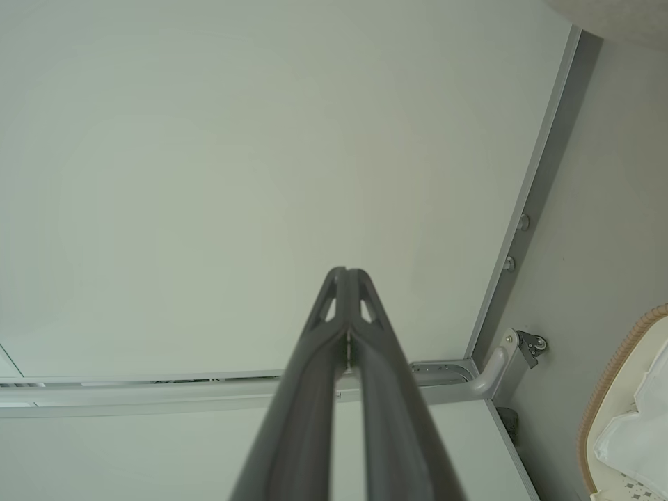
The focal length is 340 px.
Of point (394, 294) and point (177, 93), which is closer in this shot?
point (177, 93)

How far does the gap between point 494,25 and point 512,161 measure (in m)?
0.230

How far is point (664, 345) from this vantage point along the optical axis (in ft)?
1.119

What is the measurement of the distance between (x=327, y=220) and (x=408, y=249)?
184 millimetres

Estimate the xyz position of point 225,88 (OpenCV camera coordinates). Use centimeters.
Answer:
(-16.9, -25.5, 53.2)

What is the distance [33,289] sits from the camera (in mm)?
676

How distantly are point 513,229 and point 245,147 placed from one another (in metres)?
0.557

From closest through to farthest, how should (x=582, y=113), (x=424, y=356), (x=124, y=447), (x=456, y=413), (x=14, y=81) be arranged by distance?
(x=14, y=81), (x=582, y=113), (x=124, y=447), (x=456, y=413), (x=424, y=356)

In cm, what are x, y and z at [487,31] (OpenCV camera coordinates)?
(23.5, -33.5, 51.0)

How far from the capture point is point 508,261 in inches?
31.54

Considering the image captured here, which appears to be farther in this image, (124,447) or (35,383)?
(35,383)

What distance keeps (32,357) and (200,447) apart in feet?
1.528

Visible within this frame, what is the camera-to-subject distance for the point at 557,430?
66.9 cm

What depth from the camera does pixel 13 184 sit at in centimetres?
56.3

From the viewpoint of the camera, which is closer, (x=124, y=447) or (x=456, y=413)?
(x=124, y=447)

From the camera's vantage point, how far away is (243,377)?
86.3 cm

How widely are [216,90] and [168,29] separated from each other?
0.329 ft

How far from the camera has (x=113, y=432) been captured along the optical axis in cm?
69.9

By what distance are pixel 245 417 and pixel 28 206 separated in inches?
22.90

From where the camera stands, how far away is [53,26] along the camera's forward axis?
0.458 meters

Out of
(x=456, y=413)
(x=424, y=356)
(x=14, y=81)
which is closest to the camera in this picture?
(x=14, y=81)

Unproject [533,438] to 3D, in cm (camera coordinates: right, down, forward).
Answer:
(44.5, 41.9, 74.9)

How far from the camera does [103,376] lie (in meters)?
0.830
